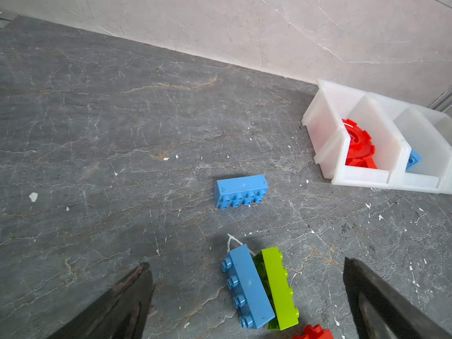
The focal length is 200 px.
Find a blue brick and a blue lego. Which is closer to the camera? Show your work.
Blue brick: at (414, 159), depth ≈ 35.0 cm
Blue lego: at (250, 299), depth ≈ 17.6 cm
Depths: 17.6 < 35.0
Closer: blue lego
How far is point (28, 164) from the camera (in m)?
0.21
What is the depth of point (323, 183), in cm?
32.7
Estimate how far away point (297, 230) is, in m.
0.26
